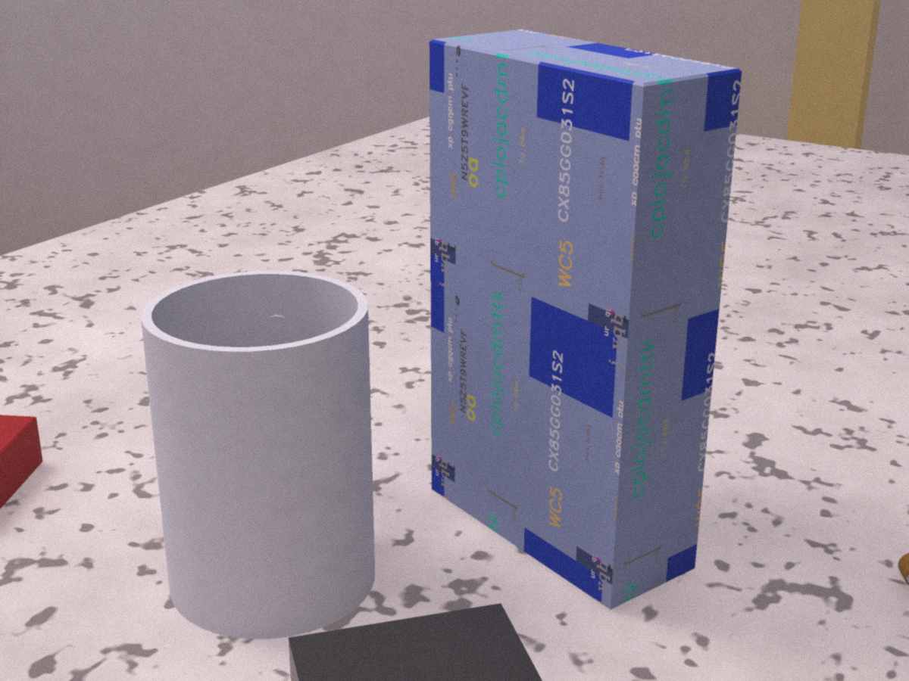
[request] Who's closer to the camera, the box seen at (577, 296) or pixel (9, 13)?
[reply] the box seen at (577, 296)
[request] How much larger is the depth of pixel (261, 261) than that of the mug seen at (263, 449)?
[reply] approx. 35.5 centimetres
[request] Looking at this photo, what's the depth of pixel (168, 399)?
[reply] approx. 34.4 centimetres
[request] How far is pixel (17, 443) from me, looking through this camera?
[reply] approx. 44.6 centimetres
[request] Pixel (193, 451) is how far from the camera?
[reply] approx. 34.5 centimetres
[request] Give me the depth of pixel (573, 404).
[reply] approx. 37.0 centimetres
